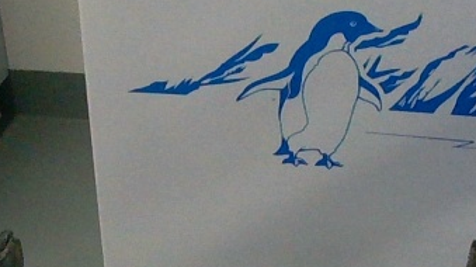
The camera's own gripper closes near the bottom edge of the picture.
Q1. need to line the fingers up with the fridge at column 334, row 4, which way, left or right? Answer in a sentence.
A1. Measured against the claw, the fridge at column 334, row 4 lies right.

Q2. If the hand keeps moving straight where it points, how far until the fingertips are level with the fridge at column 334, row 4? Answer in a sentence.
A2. Moving straight along its axis, the tool tip reaches the level of the fridge at column 334, row 4 after 0.285 metres.

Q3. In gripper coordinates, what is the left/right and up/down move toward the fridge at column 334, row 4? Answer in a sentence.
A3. To center the fridge at column 334, row 4 on the tool axis, the gripper moves 0.085 metres to the right and 0.038 metres down.

